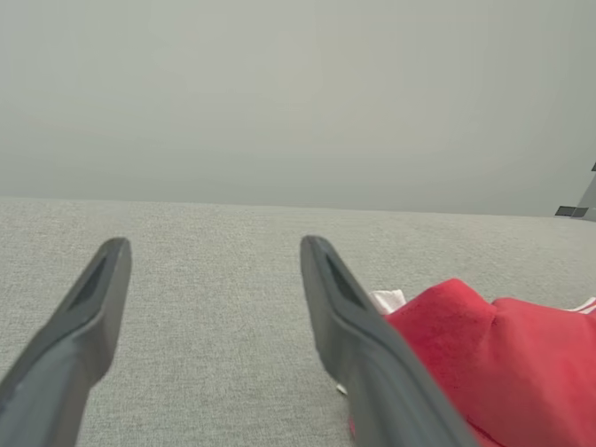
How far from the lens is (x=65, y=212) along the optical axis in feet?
1.26

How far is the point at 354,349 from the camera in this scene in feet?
0.27

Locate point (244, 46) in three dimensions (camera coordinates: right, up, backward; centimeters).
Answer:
(-7.5, 25.1, -61.0)

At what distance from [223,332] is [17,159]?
20.64 inches

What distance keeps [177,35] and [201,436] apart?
1.734 ft

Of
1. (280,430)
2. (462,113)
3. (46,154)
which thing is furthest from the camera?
(462,113)

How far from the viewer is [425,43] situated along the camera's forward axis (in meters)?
0.68

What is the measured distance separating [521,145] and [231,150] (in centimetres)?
48.8

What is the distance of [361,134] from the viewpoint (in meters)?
0.73

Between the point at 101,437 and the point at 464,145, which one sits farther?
the point at 464,145

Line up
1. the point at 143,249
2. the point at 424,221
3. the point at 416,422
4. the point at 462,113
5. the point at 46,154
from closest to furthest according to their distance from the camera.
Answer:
the point at 416,422 < the point at 143,249 < the point at 424,221 < the point at 46,154 < the point at 462,113

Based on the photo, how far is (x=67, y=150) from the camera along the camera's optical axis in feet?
2.02

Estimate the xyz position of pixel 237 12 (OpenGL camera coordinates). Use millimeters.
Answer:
(-82, 288, -584)

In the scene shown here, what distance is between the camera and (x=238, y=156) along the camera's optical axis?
27.36 inches

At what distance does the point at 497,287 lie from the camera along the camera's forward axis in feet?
1.40

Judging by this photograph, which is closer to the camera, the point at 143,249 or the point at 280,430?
the point at 280,430

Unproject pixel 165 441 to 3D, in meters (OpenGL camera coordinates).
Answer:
(-0.068, -0.113, -0.215)

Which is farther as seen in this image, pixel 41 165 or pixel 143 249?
pixel 41 165

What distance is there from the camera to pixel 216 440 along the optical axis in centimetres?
22.4

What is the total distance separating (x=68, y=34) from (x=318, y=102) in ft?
1.23

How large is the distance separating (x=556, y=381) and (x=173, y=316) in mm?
218

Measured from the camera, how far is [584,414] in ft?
0.80
